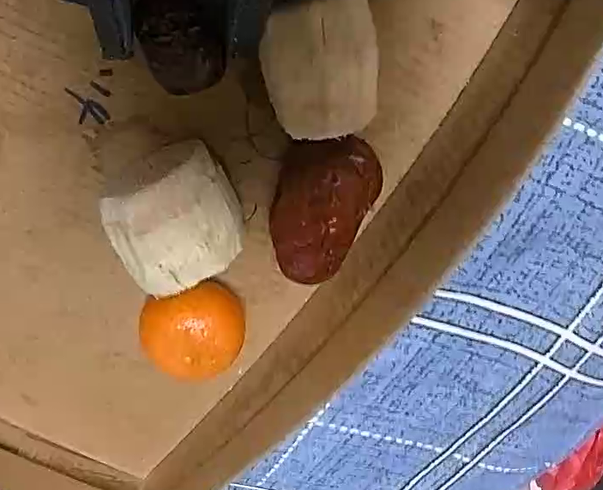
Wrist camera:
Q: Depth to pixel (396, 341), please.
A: About 194 mm.
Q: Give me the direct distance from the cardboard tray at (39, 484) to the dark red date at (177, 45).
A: About 224 mm.
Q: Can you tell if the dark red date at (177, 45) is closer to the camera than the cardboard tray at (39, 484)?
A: Yes.
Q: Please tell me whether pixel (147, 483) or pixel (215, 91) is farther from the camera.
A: Pixel (147, 483).
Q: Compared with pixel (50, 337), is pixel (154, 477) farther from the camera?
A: Yes.
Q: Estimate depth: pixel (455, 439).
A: About 230 mm.
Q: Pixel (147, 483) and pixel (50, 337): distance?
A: About 109 mm.
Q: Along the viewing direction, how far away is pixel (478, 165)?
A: About 125 mm.
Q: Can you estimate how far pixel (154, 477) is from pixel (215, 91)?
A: About 201 mm.
